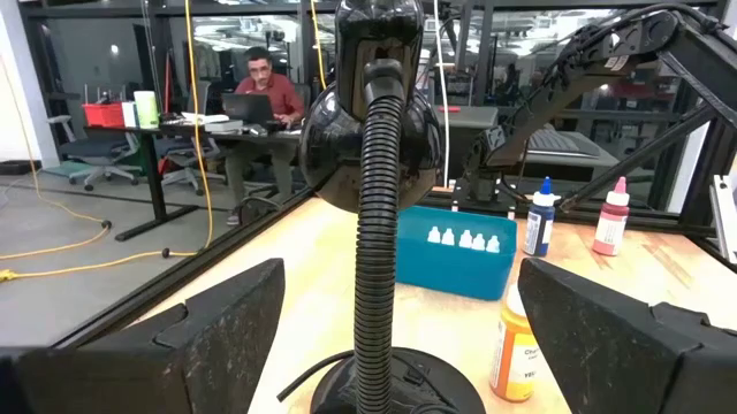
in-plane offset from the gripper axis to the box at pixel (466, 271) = right 10.1 centimeters and down 16.3 centimeters
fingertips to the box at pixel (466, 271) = 35.1 centimeters
